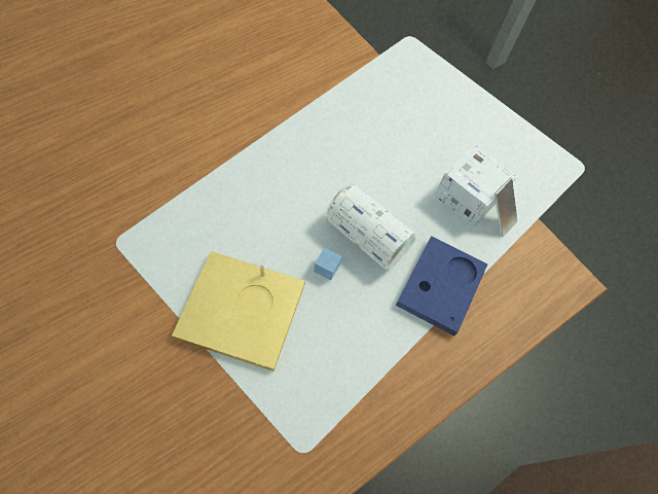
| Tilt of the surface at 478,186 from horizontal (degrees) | 0° |
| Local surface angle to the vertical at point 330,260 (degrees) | 89° |
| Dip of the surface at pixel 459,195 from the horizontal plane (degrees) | 90° |
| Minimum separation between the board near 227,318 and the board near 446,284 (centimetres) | 13.1 centimeters |
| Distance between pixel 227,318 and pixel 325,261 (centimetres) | 15.3 centimeters |
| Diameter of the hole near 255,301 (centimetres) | 5.0 centimeters |
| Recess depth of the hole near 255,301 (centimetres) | 0.3 centimeters |
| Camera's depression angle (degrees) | 63° |
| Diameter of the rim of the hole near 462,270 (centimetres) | 4.4 centimeters |
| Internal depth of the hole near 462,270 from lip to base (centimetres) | 0.8 centimeters |
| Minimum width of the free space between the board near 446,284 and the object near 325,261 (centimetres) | 9.7 centimeters |
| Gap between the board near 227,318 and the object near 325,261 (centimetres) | 2.3 centimeters |
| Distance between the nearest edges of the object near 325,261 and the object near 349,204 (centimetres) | 2.9 centimeters |
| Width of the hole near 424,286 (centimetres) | 1.6 centimeters |
